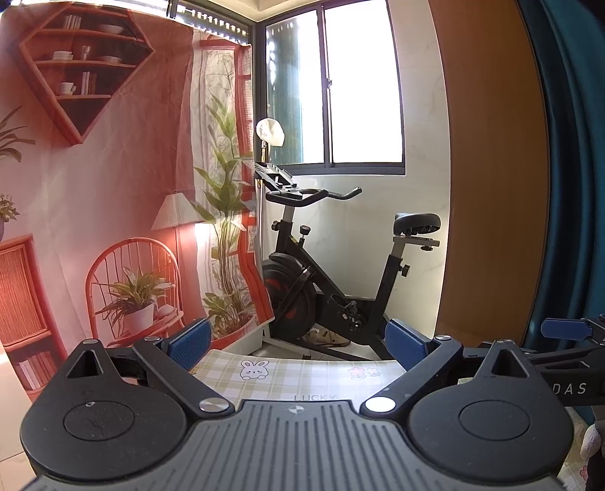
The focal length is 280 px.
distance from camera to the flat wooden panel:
0.609 m
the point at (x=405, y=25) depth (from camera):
1.087 m
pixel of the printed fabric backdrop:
(x=114, y=189)
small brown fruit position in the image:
small brown fruit not found
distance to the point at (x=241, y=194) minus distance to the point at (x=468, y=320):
0.523 m
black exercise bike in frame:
1
